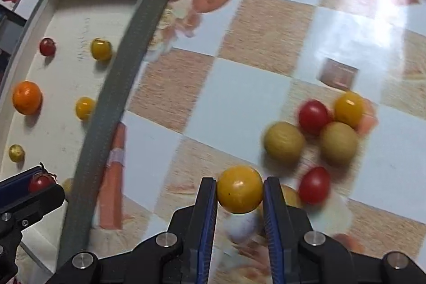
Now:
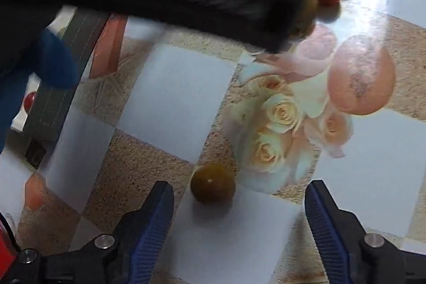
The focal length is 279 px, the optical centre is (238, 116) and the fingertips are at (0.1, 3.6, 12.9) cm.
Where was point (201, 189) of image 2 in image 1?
out of view
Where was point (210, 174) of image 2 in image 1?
out of view
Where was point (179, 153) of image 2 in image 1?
out of view
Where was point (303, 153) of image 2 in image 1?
out of view
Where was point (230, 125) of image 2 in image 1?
out of view
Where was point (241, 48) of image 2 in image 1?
[226, 239]
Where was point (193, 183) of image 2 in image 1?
out of view
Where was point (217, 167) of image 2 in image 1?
out of view
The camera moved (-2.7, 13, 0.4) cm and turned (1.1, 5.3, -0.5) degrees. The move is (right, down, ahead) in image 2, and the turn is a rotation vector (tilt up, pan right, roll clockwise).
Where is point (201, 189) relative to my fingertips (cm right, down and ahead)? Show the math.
Match in image 1: out of view, so can't triangulate
Estimated depth: about 13.3 cm
Right of the camera = (x - centre x) * depth / focal length = (201 - 238) * 13.3 / 279 = -1.8 cm
Down from the camera = (y - centre y) * depth / focal length = (189 - 116) * 13.3 / 279 = 3.5 cm
From the fingertips = (right, down, depth) - fingertips = (-1.8, 3.5, 13.3) - (0.1, 3.6, 12.9) = (-1.9, -0.1, 0.4) cm
Would closing now pinch that exact spot? yes
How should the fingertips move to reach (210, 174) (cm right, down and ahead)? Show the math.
Match in image 1: out of view, so can't triangulate
Estimated depth: about 13.6 cm
Right of the camera = (x - centre x) * depth / focal length = (210 - 238) * 13.6 / 279 = -1.4 cm
Down from the camera = (y - centre y) * depth / focal length = (174 - 116) * 13.6 / 279 = 2.8 cm
From the fingertips = (right, down, depth) - fingertips = (-1.4, 2.8, 13.6) - (0.1, 3.6, 12.9) = (-1.5, -0.8, 0.7) cm
Would closing now pinch that exact spot? maybe
